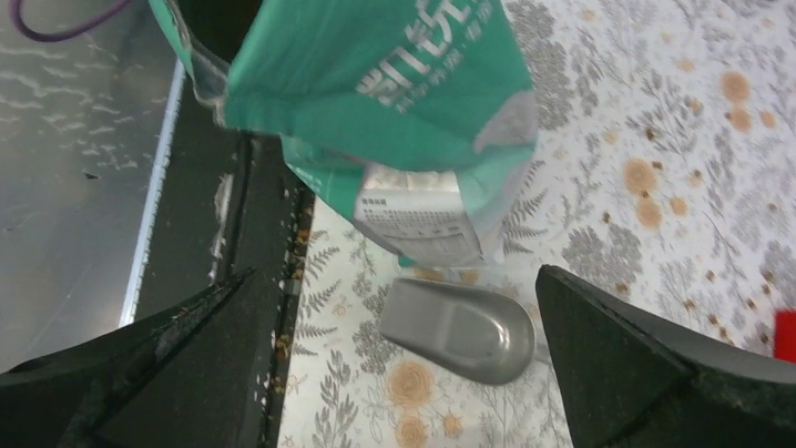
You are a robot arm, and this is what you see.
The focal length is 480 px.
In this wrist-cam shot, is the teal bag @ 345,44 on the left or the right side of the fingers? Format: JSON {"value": "left"}
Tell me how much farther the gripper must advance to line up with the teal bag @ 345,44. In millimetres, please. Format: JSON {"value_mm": 35}
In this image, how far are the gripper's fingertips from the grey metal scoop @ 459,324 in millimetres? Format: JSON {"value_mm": 310}
